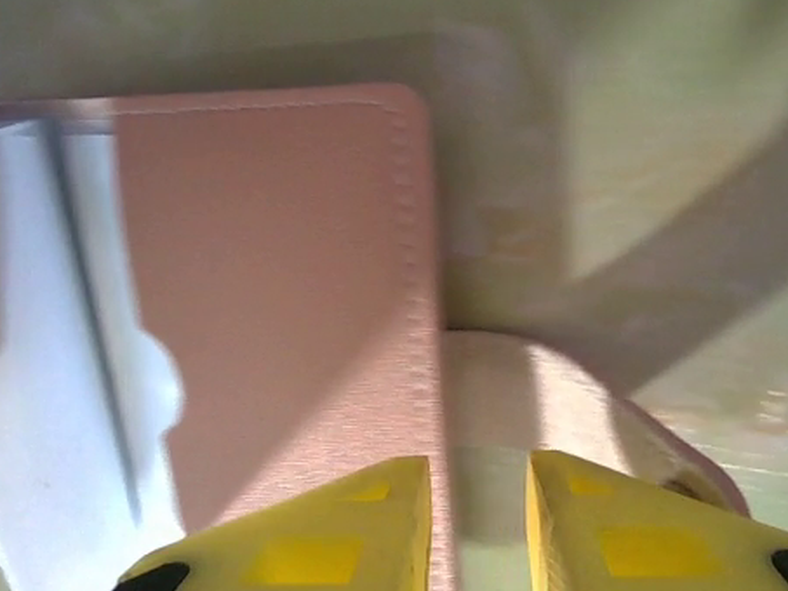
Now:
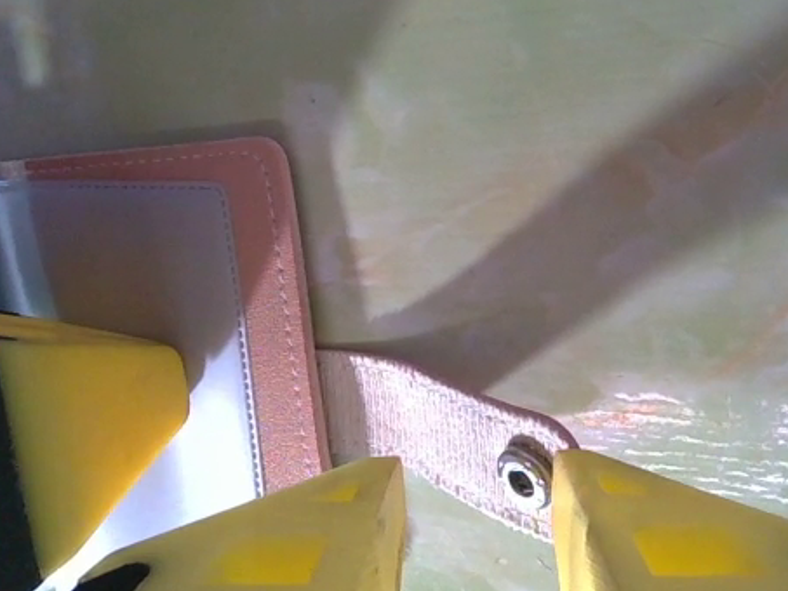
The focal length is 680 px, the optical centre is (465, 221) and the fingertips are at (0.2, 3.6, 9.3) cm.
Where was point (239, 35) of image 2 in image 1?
out of view
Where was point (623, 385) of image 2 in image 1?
out of view
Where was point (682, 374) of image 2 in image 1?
out of view
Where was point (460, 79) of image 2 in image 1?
[650, 28]
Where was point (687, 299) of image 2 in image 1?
out of view
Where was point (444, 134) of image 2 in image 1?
[624, 93]
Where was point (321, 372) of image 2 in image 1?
[450, 357]
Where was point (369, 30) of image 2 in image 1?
out of view
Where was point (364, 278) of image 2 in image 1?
[513, 254]
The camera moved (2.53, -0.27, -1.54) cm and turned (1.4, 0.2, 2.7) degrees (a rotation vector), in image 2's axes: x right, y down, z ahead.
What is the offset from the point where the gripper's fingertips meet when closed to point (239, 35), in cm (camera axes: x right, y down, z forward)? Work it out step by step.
Match in image 1: out of view, so can't triangulate
Depth: about 11.9 cm
Right of the camera = (x - centre x) * depth / focal length = (239 - 465) * 11.9 / 680 = -4.0 cm
Down from the camera = (y - centre y) * depth / focal length = (35 - 221) * 11.9 / 680 = -3.3 cm
From the fingertips = (right, down, depth) - fingertips = (-4.0, -3.3, 11.9) - (0.2, 3.6, 9.3) = (-4.2, -6.9, 2.6) cm
Between the fingers? no
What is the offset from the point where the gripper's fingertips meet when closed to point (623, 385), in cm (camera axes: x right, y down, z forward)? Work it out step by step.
Match in image 1: out of view, so can't triangulate
Depth: about 11.4 cm
Right of the camera = (x - centre x) * depth / focal length = (623 - 465) * 11.4 / 680 = 2.6 cm
Down from the camera = (y - centre y) * depth / focal length = (385 - 221) * 11.4 / 680 = 2.7 cm
From the fingertips = (right, down, depth) - fingertips = (2.6, 2.7, 11.4) - (0.2, 3.6, 9.3) = (2.4, -0.9, 2.1) cm
Between the fingers? no
